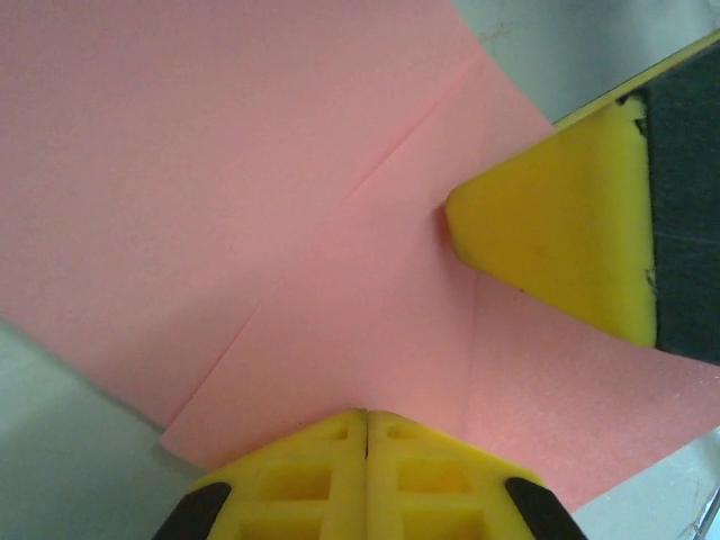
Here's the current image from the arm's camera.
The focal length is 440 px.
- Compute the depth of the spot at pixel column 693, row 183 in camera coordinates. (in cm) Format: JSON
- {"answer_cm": 5.8}
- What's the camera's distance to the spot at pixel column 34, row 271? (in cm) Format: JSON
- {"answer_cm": 6.4}
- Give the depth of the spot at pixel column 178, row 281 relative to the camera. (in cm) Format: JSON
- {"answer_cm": 7.4}
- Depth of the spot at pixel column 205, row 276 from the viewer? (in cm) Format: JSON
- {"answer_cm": 7.7}
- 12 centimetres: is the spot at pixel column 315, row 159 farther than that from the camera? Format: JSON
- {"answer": false}
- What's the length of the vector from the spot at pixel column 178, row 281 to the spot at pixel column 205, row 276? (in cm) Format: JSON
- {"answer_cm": 0.5}
